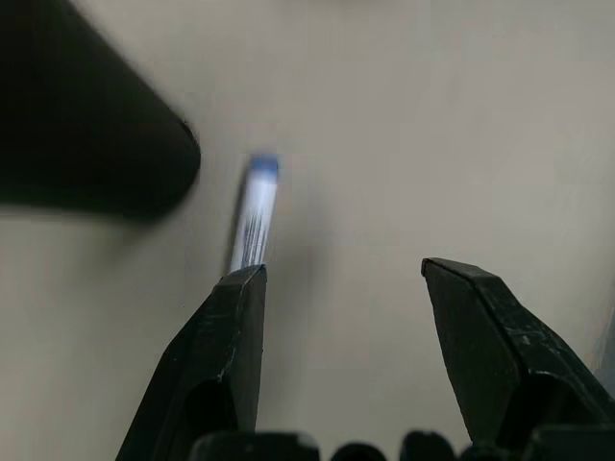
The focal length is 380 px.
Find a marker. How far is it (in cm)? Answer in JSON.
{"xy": [257, 206], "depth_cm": 17.6}
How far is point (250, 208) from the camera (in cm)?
17.7
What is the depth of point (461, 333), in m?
0.080
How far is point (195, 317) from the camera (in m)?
0.072
